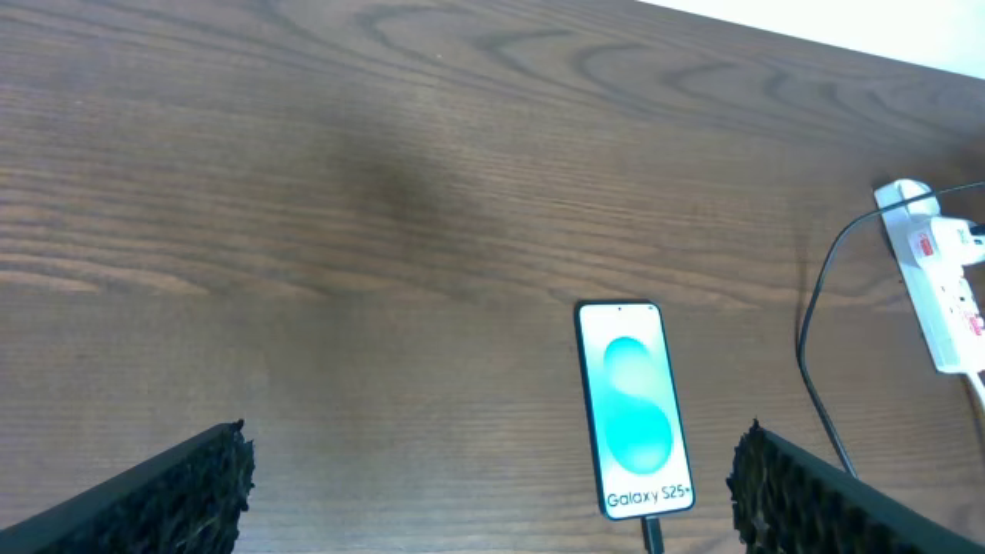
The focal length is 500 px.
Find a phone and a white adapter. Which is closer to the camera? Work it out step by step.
Phone: at (644, 482), depth ≈ 36.0 cm
White adapter: at (939, 246), depth ≈ 47.9 cm
Depths: 36.0 < 47.9
Answer: phone
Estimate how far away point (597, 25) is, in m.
0.518
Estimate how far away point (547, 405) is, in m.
0.365
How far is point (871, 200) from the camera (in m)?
0.553
